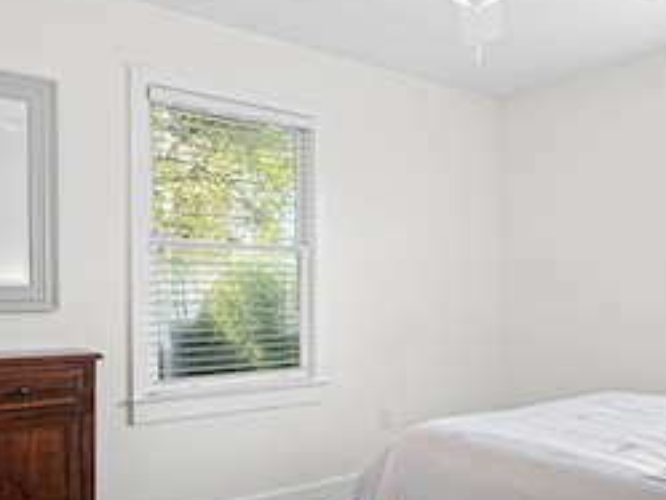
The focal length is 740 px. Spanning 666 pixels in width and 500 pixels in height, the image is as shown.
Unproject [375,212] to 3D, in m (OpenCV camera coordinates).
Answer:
(0.28, -0.21, 4.40)

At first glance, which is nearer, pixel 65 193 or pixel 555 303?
pixel 65 193

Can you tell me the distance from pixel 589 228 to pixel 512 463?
2406 mm

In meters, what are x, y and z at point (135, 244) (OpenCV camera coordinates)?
(-0.86, -0.01, 3.62)

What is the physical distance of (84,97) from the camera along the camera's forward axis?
11.7ft

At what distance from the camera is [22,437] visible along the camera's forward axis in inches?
115

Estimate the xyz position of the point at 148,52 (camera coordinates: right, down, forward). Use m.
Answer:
(-0.80, -0.89, 3.72)

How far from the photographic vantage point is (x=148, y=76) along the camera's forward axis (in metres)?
3.70

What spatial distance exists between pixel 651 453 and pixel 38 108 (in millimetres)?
2823

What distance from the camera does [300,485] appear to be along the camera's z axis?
3997 millimetres

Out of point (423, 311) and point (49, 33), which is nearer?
point (49, 33)

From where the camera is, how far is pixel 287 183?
412cm

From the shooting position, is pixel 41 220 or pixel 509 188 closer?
pixel 41 220

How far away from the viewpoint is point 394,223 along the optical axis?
4461 millimetres

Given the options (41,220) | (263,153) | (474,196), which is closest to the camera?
(41,220)

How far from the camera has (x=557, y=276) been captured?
4483 millimetres

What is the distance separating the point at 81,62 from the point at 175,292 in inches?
42.8

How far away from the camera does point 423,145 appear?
463 centimetres

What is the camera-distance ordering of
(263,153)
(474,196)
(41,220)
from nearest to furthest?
(41,220) < (263,153) < (474,196)

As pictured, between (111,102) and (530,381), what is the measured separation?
114 inches

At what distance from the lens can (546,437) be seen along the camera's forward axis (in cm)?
245

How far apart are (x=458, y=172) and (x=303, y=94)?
1.19m

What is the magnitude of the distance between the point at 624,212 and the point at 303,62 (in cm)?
198
